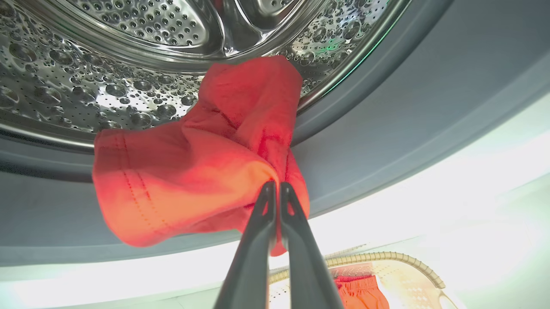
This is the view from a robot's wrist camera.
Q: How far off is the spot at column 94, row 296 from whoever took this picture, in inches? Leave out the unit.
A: 6
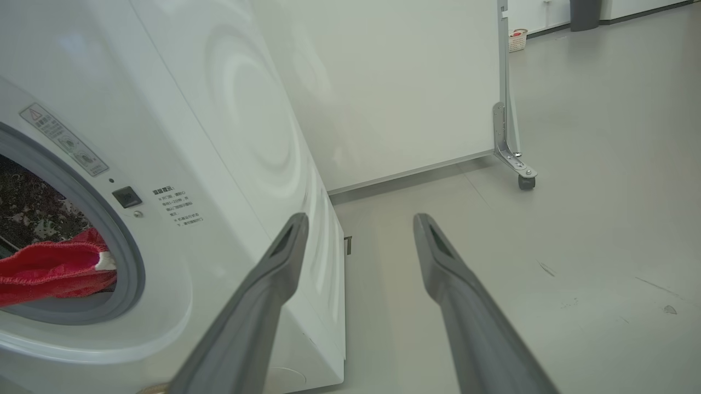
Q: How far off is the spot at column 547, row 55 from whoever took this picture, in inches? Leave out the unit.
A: 79
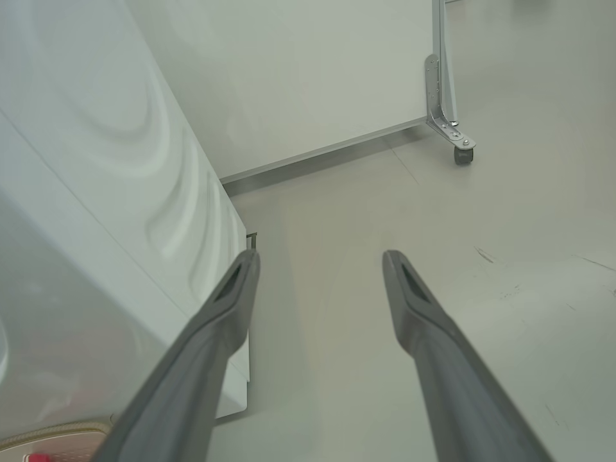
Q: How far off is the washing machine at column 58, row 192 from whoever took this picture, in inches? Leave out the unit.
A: 10
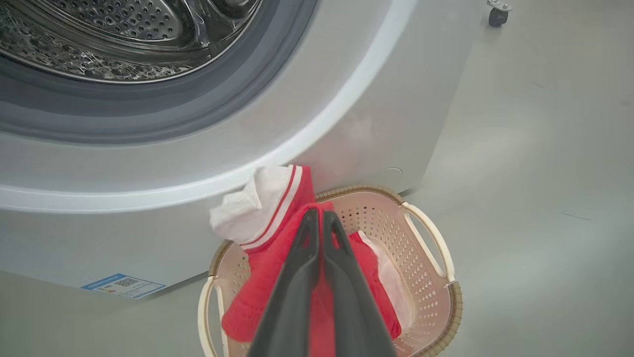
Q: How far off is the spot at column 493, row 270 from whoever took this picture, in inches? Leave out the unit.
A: 18
